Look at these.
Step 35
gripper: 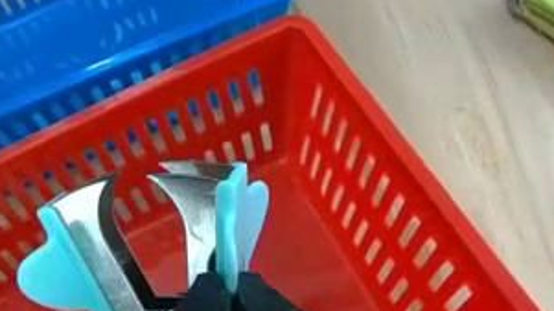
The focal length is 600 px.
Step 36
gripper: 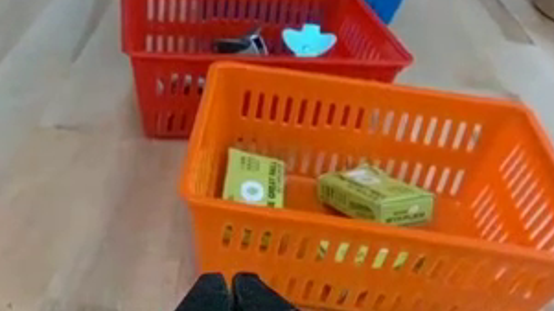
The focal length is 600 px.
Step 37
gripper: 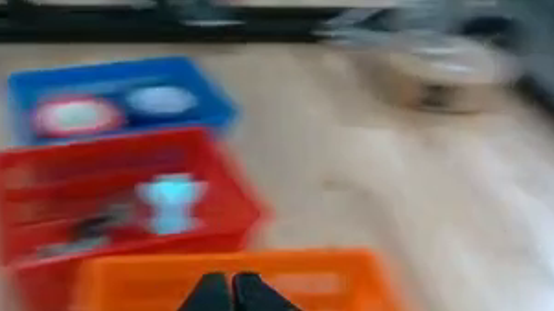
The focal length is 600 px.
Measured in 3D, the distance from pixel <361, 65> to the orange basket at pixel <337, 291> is 41.7 cm.
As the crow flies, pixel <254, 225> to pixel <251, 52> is 39.2 cm.
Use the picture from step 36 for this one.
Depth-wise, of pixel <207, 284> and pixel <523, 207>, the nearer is pixel <207, 284>.
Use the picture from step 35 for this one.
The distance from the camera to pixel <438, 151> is 22.5 cm.
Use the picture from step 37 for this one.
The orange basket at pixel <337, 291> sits 32.5 cm from the camera.
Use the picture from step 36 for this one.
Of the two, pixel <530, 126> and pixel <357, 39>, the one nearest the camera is pixel <530, 126>.
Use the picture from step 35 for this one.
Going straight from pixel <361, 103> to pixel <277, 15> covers 4.8 cm.
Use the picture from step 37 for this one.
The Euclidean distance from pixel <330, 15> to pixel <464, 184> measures 33.8 cm.
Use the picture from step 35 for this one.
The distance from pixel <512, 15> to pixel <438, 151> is 7.0 cm.
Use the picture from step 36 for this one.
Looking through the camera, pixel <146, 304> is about 23.6 cm away.
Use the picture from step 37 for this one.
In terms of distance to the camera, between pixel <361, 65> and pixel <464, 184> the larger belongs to pixel <361, 65>.
